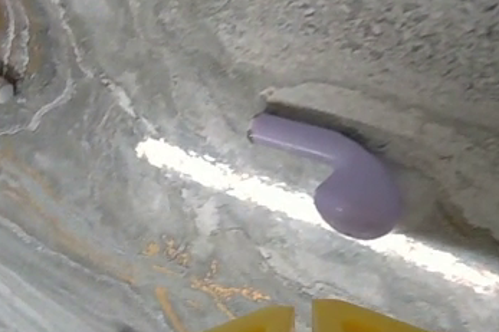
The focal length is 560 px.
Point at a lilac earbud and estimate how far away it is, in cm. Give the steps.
Location: (345, 184)
Edges: (287, 118), (390, 231)
Size in the image = sqrt((390 - 287)^2 + (231 - 118)^2) = 153 px
Real size: about 2.9 cm
Distance from the camera = focal length * real size / size in the image = 560 * 2.9 / 153 = 10.6 cm
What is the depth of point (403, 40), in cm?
9.8
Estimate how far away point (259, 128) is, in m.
0.11
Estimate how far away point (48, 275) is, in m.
0.15
